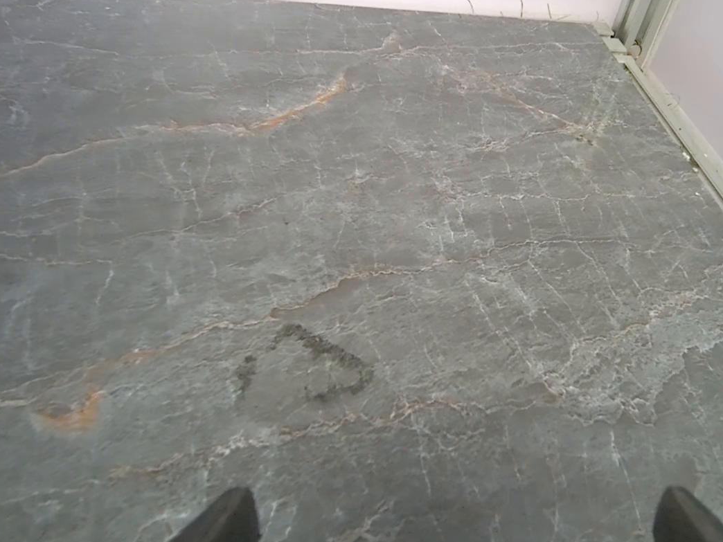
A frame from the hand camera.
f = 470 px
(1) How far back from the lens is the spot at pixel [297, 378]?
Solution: 18.6 cm
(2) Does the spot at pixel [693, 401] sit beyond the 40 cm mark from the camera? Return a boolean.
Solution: False
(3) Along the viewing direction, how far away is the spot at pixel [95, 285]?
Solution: 21.4 cm
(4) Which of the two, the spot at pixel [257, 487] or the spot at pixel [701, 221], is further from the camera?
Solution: The spot at pixel [701, 221]
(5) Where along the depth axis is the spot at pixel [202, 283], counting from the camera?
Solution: 21.4 cm
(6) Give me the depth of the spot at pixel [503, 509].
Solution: 15.5 cm
